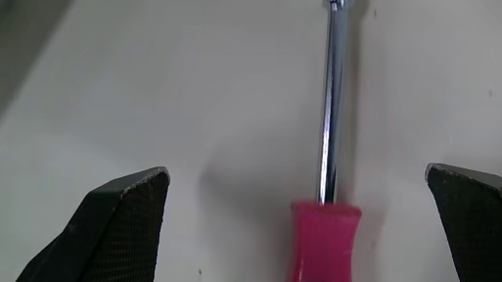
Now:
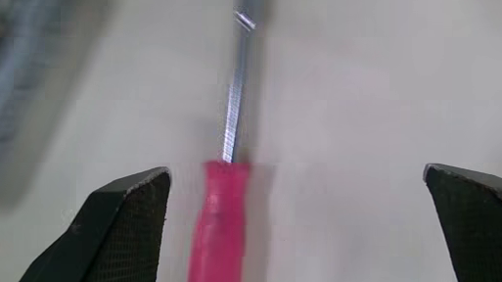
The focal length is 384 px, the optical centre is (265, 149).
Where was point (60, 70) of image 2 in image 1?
out of view
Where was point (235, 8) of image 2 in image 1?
hidden
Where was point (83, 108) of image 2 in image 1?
out of view
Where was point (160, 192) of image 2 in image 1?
on the gripper
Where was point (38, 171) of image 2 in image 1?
out of view
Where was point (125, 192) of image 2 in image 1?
on the gripper
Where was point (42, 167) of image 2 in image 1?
out of view
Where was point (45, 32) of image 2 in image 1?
out of view
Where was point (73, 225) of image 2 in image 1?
on the gripper
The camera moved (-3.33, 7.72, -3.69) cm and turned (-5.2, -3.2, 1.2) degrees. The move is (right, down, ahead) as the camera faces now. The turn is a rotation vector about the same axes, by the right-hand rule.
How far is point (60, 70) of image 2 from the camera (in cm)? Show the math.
Same point in image 1: out of view, so can't triangulate
Estimated depth ≈ 16.0 cm
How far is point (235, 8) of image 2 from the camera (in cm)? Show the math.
Same point in image 1: hidden, so can't triangulate
Estimated depth ≈ 15.3 cm
